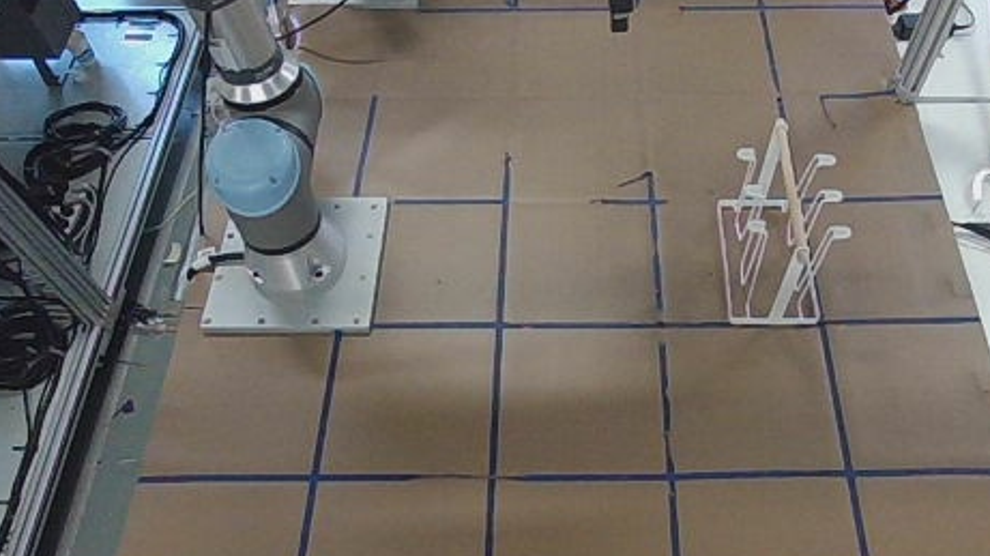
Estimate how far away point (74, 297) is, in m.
1.91
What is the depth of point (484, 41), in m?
1.50
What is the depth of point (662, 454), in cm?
107.8
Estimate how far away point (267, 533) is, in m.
1.03
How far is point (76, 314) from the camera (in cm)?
193.8
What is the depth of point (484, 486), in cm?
105.7
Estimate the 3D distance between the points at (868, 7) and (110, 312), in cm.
189.1
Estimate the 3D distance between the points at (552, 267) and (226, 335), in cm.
49.9
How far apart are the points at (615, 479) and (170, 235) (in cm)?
182.2
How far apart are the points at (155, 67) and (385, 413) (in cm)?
193.6
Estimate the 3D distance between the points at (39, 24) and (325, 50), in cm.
133.9
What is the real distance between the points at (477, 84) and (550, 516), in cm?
82.4
